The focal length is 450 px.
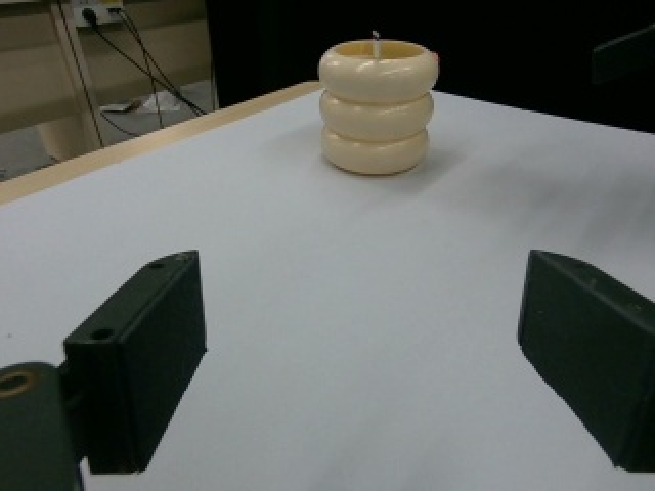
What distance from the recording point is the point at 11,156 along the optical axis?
1984 mm

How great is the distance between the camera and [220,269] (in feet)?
0.963

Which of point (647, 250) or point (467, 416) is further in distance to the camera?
point (647, 250)

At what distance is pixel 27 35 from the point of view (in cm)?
137.5

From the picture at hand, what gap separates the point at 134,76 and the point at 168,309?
1.842 m

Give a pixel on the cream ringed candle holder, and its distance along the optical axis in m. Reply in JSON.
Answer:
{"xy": [377, 105], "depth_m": 0.364}

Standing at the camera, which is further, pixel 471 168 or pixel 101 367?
pixel 471 168

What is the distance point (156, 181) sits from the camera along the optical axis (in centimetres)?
39.4

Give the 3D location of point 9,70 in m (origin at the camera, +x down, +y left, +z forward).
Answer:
(-0.547, 0.995, 1.378)

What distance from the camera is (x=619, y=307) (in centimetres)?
7.2

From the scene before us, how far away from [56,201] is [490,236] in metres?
0.346

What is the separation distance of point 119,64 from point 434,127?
150.2cm

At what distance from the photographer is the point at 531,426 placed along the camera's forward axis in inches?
7.96

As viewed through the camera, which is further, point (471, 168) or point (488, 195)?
point (471, 168)

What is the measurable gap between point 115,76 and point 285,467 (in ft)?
5.810

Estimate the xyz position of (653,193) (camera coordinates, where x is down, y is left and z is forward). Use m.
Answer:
(-0.045, -0.284, 0.383)

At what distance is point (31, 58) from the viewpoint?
1.412m

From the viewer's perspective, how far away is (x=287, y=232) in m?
0.329
